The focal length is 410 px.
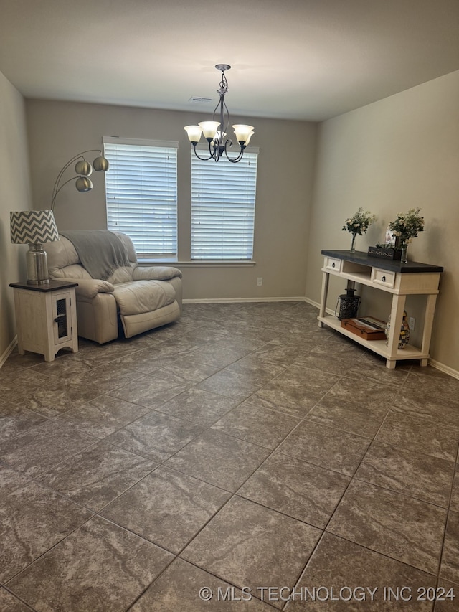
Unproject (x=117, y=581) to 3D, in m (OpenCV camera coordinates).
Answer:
(-0.40, 0.99, 1.47)

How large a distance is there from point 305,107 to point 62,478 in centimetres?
453

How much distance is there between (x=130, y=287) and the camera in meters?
4.23

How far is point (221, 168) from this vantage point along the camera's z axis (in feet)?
18.2

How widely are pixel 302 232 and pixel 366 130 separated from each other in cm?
173

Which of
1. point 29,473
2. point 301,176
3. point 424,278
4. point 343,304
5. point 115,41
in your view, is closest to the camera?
point 29,473

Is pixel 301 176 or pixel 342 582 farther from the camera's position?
pixel 301 176

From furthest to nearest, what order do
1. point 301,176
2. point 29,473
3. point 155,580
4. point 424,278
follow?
point 301,176
point 424,278
point 29,473
point 155,580

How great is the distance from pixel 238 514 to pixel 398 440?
1.17m

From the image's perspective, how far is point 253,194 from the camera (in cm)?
572

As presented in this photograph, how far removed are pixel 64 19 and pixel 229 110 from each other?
2.80 meters

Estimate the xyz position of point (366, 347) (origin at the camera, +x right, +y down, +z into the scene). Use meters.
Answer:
(1.31, 0.40, 3.91)

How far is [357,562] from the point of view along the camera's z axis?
1.58 m

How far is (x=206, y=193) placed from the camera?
5.56 m

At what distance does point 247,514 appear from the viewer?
1813 millimetres

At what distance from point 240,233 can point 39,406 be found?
12.4 ft

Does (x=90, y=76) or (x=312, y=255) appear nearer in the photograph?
(x=90, y=76)

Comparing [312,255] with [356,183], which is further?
[312,255]

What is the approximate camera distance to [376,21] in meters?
2.46

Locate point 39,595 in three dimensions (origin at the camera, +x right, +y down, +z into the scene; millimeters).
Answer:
(-652, 993, 1405)

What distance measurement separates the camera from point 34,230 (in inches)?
135

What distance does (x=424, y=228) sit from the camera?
3701 mm

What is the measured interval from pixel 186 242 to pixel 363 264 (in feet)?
8.45
